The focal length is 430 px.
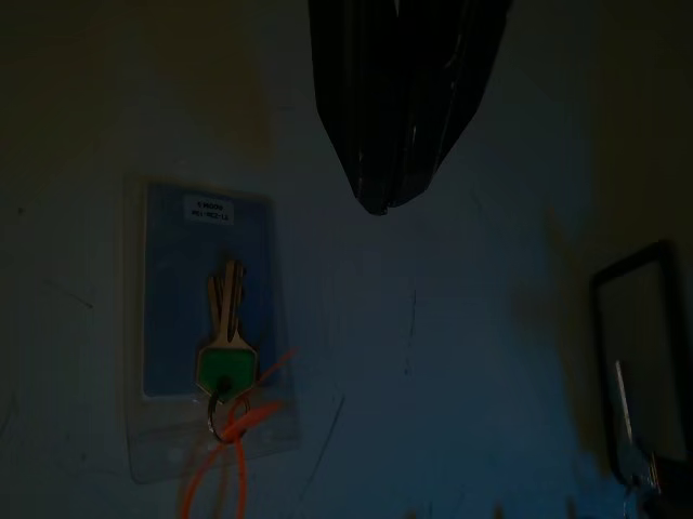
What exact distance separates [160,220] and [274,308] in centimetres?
5.6

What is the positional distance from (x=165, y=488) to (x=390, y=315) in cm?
11.0

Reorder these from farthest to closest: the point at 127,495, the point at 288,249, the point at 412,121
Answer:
the point at 288,249 > the point at 127,495 > the point at 412,121

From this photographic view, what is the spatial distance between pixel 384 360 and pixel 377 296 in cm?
2.9

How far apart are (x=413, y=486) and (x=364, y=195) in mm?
145

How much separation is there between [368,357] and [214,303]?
0.069 metres

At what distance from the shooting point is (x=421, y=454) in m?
0.191

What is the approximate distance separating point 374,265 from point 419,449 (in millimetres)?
83

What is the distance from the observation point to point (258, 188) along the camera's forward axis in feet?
0.623

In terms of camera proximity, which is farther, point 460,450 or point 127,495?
point 460,450

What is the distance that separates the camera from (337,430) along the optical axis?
0.179m

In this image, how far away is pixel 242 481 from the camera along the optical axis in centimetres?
15.6

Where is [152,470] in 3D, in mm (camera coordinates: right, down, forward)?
(-66, 69, 147)

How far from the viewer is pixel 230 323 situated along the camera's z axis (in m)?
0.169

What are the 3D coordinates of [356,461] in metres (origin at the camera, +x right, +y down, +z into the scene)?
(0.003, 0.080, 0.178)

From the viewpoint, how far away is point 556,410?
0.223 meters

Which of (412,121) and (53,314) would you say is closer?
(412,121)

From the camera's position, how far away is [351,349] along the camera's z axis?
190 mm

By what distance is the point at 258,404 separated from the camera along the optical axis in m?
0.166

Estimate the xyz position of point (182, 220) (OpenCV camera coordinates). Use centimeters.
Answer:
(-6.6, -1.7, 17.4)

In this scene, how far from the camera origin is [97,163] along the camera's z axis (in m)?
0.168

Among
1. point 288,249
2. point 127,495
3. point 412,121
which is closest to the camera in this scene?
point 412,121

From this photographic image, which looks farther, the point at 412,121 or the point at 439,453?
the point at 439,453
